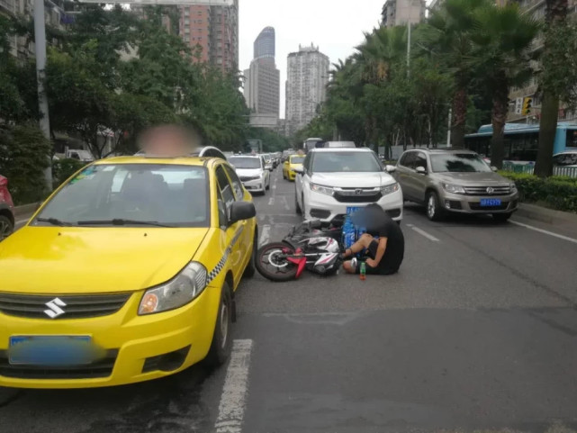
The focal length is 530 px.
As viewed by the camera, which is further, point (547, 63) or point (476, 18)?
point (476, 18)

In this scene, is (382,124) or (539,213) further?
(382,124)

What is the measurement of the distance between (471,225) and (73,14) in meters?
31.0

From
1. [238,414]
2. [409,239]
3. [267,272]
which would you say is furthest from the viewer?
[409,239]

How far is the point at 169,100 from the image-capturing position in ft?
108

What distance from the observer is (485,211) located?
37.1 ft

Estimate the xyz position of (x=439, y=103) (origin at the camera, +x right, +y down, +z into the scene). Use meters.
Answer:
(7.61, -5.71, 26.73)

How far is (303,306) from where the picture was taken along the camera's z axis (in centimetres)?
557

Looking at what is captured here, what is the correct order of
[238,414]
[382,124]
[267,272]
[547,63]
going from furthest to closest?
[382,124] > [547,63] > [267,272] > [238,414]

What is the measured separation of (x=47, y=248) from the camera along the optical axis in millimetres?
3803

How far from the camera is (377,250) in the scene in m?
6.79

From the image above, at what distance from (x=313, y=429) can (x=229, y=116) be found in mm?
68091

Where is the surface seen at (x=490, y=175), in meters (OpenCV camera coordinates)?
(4.57, -0.94, 12.04)

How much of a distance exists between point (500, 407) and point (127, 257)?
2641mm

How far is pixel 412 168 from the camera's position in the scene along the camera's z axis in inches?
550

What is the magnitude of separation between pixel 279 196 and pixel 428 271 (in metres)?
12.0

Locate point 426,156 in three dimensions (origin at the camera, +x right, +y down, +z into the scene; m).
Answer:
(3.44, -1.51, 13.27)

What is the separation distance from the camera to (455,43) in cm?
1859

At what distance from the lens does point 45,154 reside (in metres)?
14.8

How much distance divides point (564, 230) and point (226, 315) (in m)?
9.10

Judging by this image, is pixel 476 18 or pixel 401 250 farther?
pixel 476 18

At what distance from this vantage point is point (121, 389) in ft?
11.9

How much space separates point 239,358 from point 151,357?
1.08m
